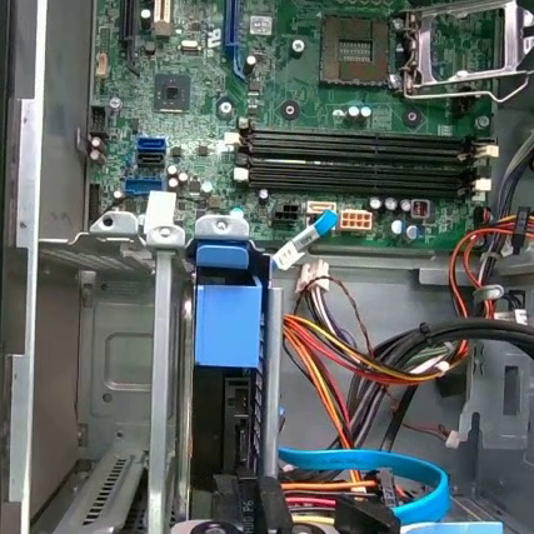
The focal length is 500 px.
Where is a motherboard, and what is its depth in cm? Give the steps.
Pixel: (258, 109)
Edges: (89, 125), (489, 125)
Size in the image = 489 − 89 = 400 px
Real size ≈ 24.5 cm
Depth = focal length × real size ÷ size in the image = 500 × 24.5 ÷ 400 = 30.6 cm
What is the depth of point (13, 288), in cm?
14.7
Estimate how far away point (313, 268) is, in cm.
30.6
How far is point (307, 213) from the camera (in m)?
0.30
